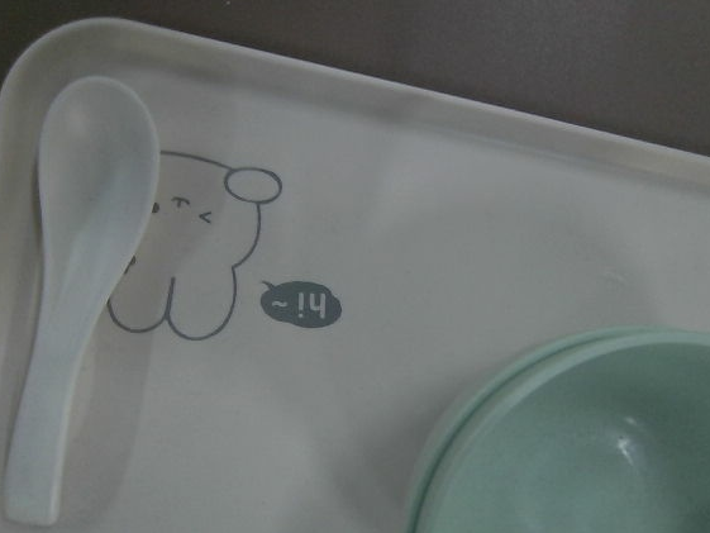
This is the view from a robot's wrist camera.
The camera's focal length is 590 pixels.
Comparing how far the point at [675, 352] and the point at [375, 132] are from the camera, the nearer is the point at [675, 352].
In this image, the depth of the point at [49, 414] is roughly 7.3 inches.
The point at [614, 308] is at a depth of 8.7 inches.
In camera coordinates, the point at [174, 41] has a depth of 7.7 inches.
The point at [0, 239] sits 7.5 inches from the camera.
